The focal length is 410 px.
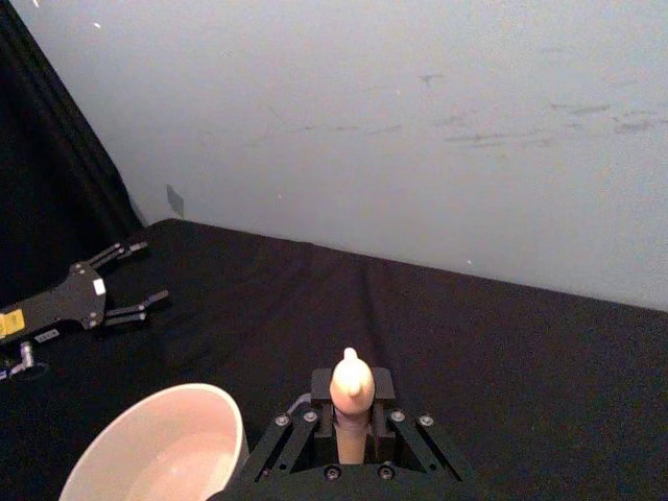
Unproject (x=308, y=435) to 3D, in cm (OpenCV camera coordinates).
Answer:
(-0.7, 5.6, 12.5)

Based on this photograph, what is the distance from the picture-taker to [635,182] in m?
0.316

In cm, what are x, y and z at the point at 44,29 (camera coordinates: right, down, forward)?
(-53.8, -41.4, 76.3)

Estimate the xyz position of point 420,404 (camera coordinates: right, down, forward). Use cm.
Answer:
(7.3, 12.8, 34.0)

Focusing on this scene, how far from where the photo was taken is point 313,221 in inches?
23.38

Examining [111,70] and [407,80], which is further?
[111,70]

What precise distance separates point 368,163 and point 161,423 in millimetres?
332

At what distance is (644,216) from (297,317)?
344 millimetres

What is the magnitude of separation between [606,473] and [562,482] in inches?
1.11

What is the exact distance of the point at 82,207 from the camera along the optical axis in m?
0.924

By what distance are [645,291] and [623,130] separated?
15.0cm

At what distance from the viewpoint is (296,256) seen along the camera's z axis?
599 mm

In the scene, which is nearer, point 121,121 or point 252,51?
point 252,51

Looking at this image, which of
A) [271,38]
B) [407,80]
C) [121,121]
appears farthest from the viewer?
[121,121]

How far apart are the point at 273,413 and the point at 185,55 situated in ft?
1.575

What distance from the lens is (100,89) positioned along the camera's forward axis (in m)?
0.763

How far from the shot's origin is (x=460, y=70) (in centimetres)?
34.9

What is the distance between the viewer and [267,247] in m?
0.647

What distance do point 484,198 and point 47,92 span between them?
0.881 meters

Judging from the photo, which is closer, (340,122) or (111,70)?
(340,122)

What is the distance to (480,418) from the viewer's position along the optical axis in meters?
0.316

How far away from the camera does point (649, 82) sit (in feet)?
0.912

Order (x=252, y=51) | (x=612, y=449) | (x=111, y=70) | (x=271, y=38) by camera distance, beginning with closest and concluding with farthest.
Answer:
(x=612, y=449) → (x=271, y=38) → (x=252, y=51) → (x=111, y=70)
